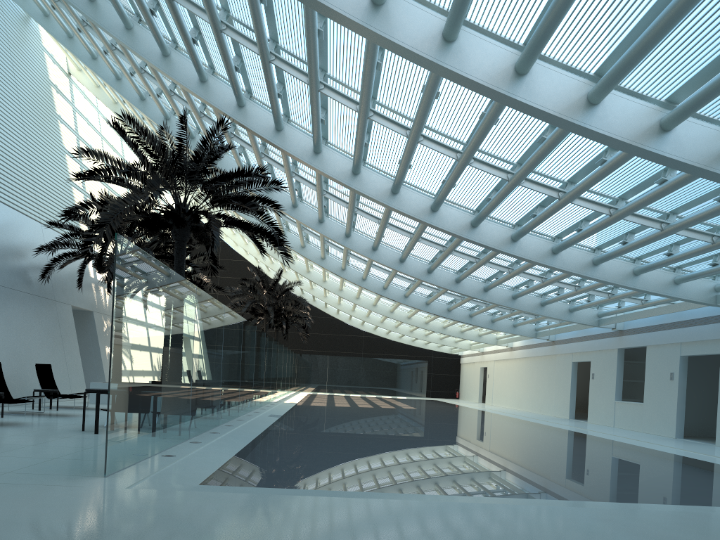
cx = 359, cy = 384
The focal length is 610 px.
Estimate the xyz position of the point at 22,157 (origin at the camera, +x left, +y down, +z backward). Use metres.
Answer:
(10.64, -7.12, -19.30)

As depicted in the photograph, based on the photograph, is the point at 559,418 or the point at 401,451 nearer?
the point at 401,451

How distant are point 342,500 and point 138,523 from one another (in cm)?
201

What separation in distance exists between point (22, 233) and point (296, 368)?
25231 mm

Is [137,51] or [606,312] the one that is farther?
[606,312]

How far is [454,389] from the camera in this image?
1765 inches

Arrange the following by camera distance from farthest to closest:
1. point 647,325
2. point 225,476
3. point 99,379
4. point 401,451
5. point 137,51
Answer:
point 99,379 > point 647,325 > point 137,51 > point 401,451 > point 225,476

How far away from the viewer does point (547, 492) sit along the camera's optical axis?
7374 mm

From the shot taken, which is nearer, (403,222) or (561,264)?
(561,264)

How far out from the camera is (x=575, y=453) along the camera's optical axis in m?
12.0

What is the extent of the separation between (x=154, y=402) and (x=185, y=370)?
71.1 inches

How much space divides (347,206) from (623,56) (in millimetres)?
10621

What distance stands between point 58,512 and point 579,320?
18.0 m

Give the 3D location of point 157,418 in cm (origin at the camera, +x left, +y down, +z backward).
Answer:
(282, 47, -852)

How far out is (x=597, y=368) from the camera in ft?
71.7

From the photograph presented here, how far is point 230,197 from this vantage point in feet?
46.5

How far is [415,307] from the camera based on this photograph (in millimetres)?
25772

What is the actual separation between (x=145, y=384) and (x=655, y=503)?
635 cm

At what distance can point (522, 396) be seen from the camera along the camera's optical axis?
30.2 m

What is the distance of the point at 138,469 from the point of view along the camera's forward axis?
727cm

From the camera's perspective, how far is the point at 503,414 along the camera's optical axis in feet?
85.5

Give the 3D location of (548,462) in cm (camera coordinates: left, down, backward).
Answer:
(-319, 132, -1035)

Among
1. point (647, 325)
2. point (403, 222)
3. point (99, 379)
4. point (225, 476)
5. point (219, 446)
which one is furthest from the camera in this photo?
point (99, 379)
